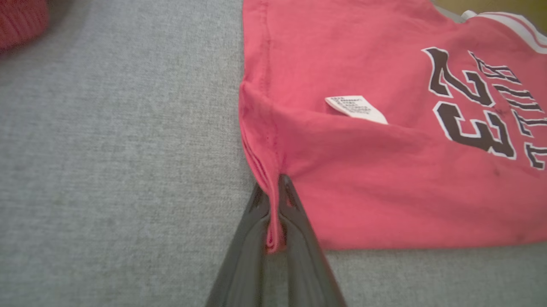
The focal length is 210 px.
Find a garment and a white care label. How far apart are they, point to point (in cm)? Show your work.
Garment: pixel (426, 181), depth ≈ 11.3 cm
White care label: pixel (354, 105), depth ≈ 12.3 cm
Gap in the image plane ≈ 5.8 cm
Depth gap = 12.3 - 11.3 = 1.0 cm
Distance = sqrt(gap in the image plane^2 + depth gap^2) = sqrt(5.8^2 + 1.0^2) = 5.9 cm
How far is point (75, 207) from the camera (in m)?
0.078
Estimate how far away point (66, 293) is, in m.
0.069
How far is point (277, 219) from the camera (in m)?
0.080
